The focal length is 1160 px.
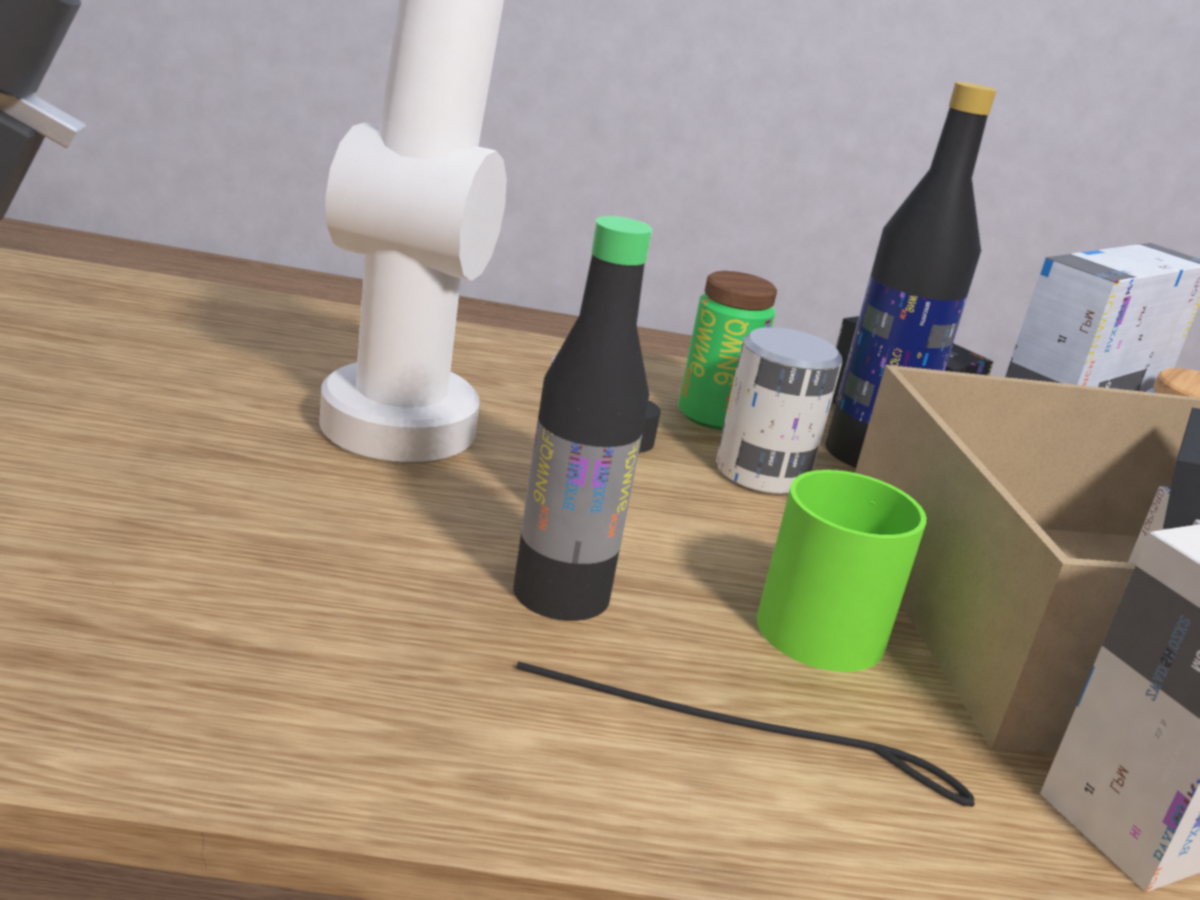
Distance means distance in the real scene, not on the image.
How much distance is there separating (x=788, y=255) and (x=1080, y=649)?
2364 mm

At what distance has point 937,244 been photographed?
857mm

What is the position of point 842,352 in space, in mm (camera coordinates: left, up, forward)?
(-219, 88, 1044)

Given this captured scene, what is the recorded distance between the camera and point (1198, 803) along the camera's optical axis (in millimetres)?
533

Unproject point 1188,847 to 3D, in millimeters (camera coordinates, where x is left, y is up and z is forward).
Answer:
(-280, -189, 550)

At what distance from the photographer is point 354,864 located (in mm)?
504

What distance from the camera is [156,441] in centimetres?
79.7

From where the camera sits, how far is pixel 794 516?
664 millimetres

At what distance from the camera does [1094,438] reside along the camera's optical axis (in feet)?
2.807

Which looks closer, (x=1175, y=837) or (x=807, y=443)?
(x=1175, y=837)

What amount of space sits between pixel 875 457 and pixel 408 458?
330 mm

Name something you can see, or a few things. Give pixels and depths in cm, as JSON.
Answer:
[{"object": "bottle", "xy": [587, 438], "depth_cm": 62.9}]

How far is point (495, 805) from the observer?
1.763ft

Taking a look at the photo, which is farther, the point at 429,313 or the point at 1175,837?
the point at 429,313

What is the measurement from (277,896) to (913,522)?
85.4cm

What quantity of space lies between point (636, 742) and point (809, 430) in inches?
13.11

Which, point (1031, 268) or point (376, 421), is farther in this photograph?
point (1031, 268)

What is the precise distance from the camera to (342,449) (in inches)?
32.67
